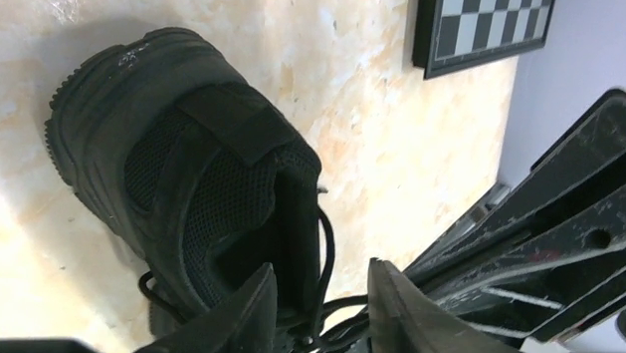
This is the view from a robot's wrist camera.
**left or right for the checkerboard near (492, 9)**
In the photo, the checkerboard near (492, 9) is found to the right of the gripper.

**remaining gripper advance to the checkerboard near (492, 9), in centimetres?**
Measured along the approach axis, the fingertips are short of the checkerboard near (492, 9) by 35.5 centimetres.

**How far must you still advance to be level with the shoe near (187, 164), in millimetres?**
The forward distance from the fingertips along the gripper's pointing direction to the shoe near (187, 164) is 26 millimetres.

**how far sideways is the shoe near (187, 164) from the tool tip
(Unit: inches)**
Measured left/right from the fingertips, the shoe near (187, 164) sits 1.9 inches to the left.

